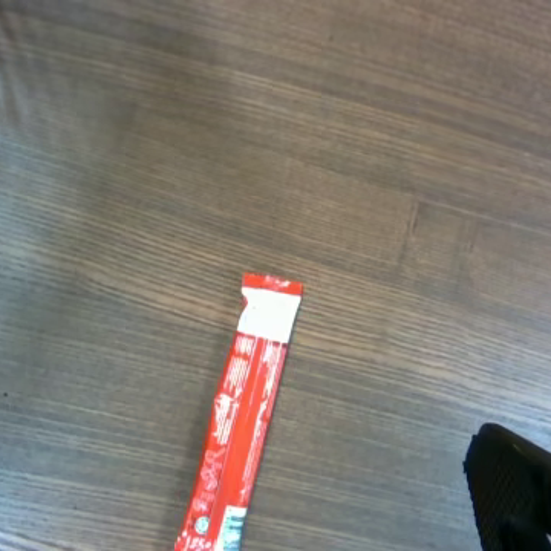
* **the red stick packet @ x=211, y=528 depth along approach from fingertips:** 9 centimeters
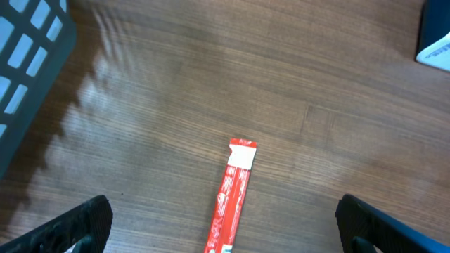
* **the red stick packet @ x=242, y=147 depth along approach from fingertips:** 15 centimeters
